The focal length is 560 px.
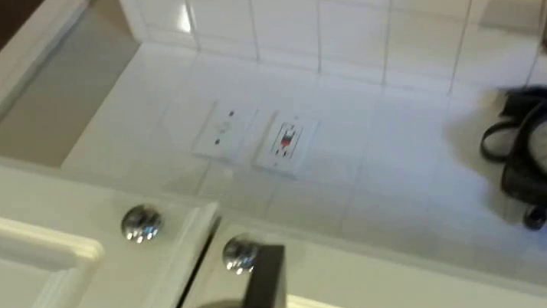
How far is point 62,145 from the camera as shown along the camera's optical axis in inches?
37.22

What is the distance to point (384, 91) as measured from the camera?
953 mm

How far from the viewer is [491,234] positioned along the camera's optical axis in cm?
75.6

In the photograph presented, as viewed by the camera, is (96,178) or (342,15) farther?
(342,15)

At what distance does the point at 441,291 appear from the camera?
0.427m

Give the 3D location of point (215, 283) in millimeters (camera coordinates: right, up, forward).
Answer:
(-43, -98, 423)

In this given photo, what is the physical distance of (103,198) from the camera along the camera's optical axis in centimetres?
44.8

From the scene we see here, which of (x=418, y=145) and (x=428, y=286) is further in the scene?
(x=418, y=145)

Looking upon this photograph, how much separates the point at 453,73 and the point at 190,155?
1.439ft

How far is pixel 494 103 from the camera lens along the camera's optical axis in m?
0.897

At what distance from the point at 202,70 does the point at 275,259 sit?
2.968 feet

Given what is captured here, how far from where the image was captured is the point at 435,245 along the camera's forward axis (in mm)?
756

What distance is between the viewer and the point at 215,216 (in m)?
0.448

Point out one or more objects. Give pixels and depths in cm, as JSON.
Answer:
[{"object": "round knob", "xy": [240, 253], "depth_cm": 43.5}]

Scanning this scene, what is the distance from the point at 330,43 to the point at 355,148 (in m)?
0.182

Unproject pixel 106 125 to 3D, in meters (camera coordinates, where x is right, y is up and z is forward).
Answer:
(-0.271, 0.045, 0.964)

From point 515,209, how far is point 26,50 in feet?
2.783

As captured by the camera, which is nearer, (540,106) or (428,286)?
(428,286)
